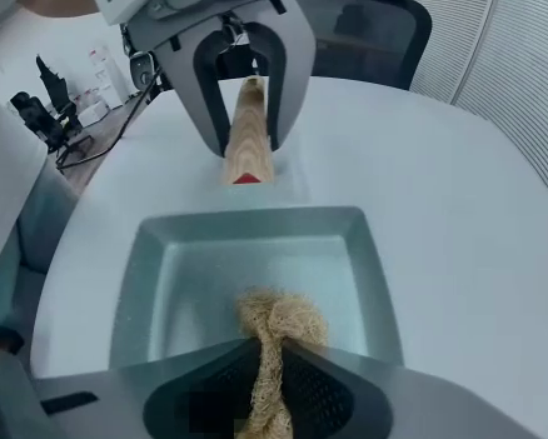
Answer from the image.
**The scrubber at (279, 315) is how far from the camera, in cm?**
It's 11.0 centimeters away.

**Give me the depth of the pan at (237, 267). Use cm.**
Around 13.2 centimeters.

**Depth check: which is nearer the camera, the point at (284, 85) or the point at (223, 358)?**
The point at (223, 358), by the look of it.

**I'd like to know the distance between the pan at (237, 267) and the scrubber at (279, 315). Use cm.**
4.6 centimeters

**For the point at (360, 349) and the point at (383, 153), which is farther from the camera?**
The point at (383, 153) is further away.

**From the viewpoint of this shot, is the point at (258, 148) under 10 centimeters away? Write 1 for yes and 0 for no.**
0

